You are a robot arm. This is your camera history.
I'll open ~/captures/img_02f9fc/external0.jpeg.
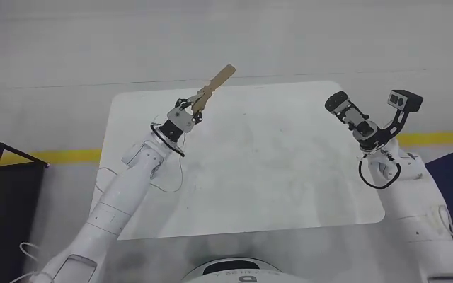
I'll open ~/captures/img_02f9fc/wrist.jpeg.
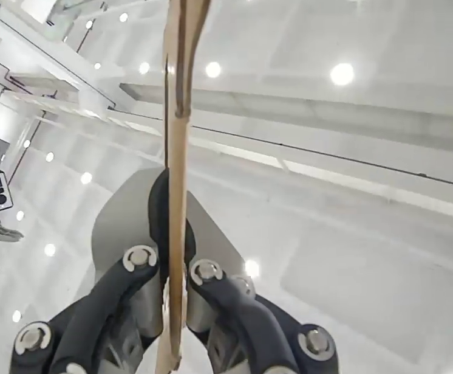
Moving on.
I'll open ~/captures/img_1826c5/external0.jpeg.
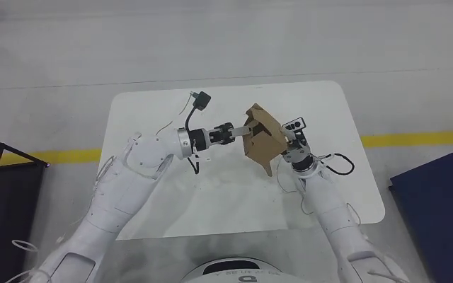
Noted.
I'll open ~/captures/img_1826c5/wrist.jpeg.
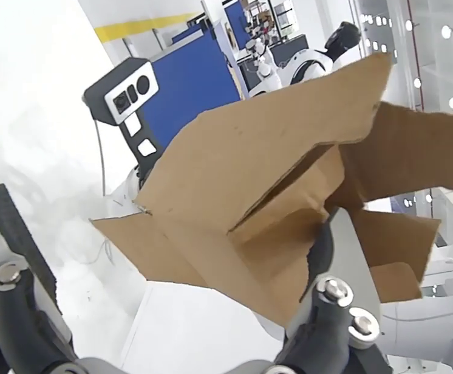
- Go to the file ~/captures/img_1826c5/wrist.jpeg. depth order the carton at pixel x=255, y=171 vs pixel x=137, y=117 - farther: Pixel x=137, y=117
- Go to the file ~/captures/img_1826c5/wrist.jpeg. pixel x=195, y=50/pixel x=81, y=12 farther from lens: Pixel x=195, y=50
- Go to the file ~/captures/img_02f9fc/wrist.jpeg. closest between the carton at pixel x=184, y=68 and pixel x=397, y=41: The carton at pixel x=184, y=68
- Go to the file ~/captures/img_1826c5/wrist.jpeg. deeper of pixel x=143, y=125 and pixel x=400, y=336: Pixel x=400, y=336
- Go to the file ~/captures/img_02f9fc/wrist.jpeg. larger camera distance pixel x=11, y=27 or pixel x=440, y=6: Pixel x=11, y=27
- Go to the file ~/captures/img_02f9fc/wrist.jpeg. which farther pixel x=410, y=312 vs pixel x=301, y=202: Pixel x=301, y=202
